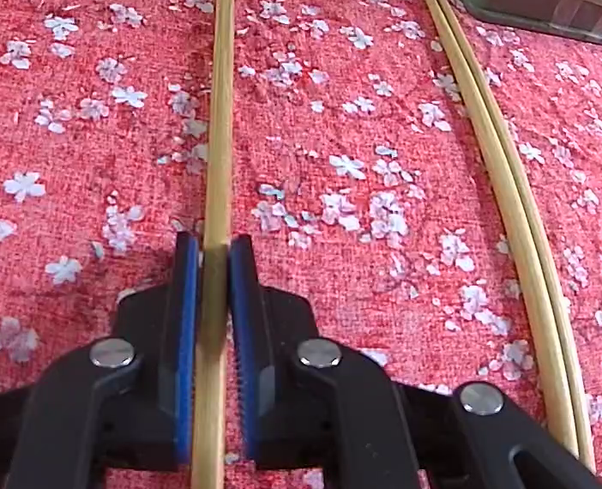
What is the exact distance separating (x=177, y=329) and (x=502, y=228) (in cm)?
11.4

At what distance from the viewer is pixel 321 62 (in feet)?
0.57

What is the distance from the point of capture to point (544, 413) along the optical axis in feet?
0.44

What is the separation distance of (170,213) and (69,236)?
0.03 m

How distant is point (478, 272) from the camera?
15.0cm

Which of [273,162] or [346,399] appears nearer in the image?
[346,399]

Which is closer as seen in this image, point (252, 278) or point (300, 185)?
point (252, 278)

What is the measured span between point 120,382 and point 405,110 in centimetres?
13.6

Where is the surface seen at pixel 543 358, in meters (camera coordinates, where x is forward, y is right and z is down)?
(0.138, 0.069, 0.035)

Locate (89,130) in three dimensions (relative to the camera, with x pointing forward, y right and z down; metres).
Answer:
(0.136, -0.059, -0.031)

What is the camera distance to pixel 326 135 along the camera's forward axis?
0.518 feet

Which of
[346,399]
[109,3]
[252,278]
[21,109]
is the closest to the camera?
[346,399]

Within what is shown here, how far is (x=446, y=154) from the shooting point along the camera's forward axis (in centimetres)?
16.8

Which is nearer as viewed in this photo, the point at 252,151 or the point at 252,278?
the point at 252,278

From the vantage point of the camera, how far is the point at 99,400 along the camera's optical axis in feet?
0.22

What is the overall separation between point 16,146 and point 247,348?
0.09 m

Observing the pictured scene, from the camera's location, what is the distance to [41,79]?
0.458 ft

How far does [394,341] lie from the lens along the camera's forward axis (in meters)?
0.13

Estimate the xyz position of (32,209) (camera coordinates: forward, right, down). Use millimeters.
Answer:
(121, -68, -7)

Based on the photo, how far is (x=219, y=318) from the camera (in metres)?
0.12

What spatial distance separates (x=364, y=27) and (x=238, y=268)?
0.412 ft

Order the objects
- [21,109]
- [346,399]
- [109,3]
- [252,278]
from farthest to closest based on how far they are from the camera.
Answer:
[109,3] → [21,109] → [252,278] → [346,399]
